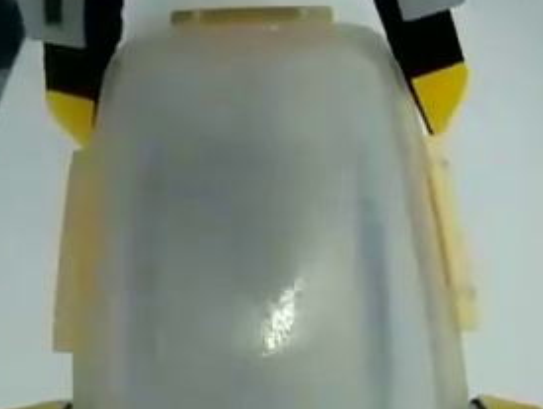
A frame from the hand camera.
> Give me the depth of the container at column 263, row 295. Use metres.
around 0.120 m
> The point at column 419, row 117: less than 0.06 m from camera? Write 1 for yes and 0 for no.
0
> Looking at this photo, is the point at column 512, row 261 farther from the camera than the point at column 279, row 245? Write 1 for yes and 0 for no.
1
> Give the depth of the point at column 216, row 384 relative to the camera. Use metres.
around 0.110 m
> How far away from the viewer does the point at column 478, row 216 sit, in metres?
around 0.197 m
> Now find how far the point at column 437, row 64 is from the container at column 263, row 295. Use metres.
around 0.092 m
